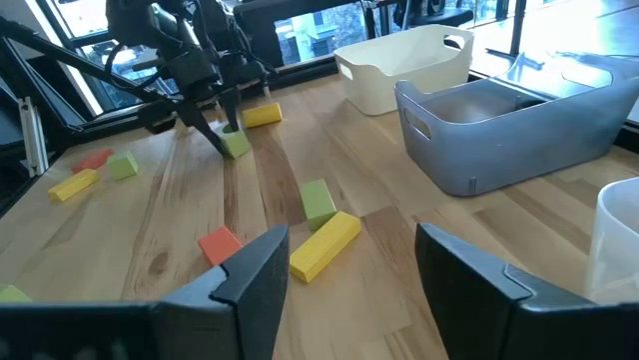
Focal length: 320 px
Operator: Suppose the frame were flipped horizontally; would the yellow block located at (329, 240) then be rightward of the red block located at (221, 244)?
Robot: no
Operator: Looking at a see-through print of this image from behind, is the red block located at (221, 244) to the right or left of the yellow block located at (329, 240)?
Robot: right
